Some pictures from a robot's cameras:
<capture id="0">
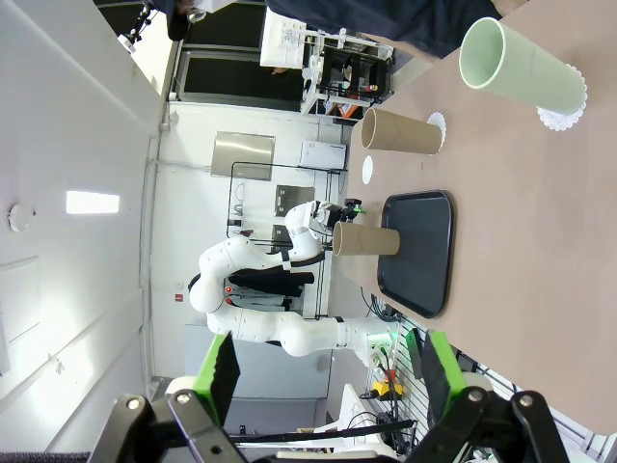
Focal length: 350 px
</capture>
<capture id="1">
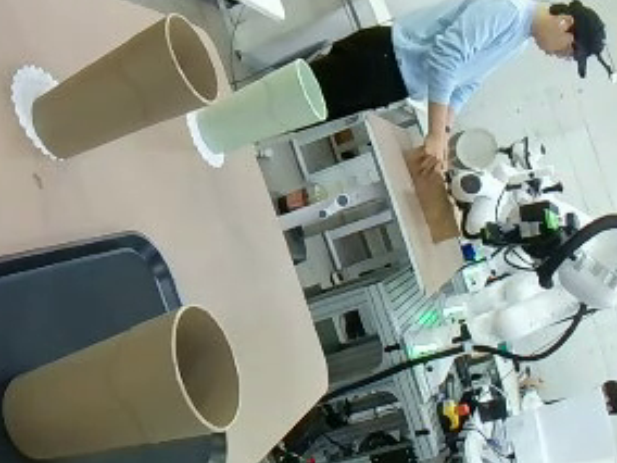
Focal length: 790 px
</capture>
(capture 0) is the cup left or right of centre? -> Right
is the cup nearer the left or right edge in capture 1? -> Left
